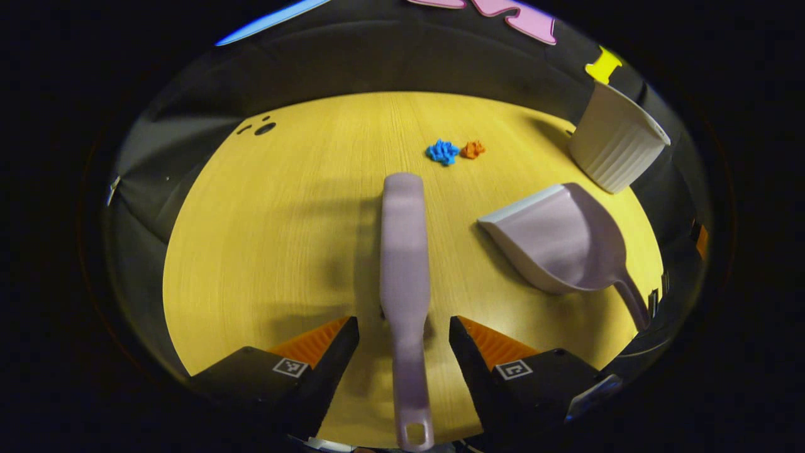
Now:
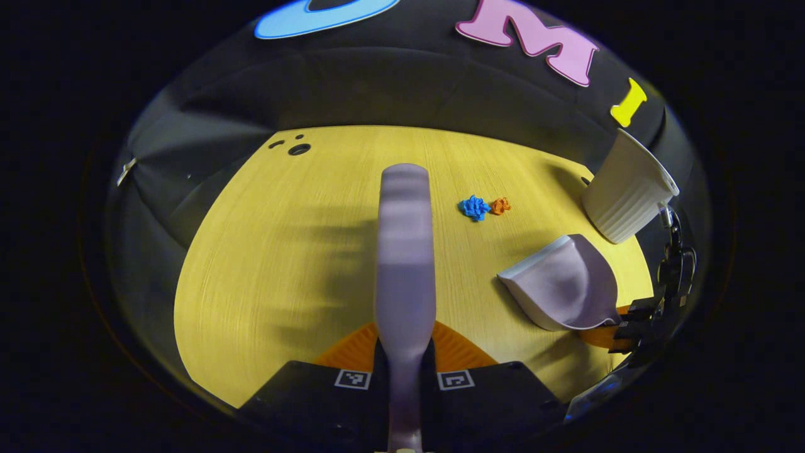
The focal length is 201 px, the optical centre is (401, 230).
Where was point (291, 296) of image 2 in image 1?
[258, 265]
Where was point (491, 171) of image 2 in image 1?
[463, 123]
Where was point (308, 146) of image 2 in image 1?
[274, 124]
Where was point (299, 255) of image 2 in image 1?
[264, 224]
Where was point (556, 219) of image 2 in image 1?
[542, 167]
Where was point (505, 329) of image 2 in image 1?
[491, 286]
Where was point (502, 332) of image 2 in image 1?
[488, 289]
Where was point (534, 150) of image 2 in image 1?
[510, 104]
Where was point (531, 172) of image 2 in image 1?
[509, 123]
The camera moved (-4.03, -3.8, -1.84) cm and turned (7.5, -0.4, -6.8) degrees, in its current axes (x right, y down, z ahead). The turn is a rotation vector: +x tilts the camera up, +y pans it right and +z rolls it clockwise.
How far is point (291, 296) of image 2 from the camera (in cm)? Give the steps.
Same point in image 1: (258, 265)
Lens distortion: too large to triangulate
Depth: about 19.8 cm
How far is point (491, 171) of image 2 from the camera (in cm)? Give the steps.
Same point in image 1: (463, 123)
Lens distortion: too large to triangulate
Depth: about 37.6 cm
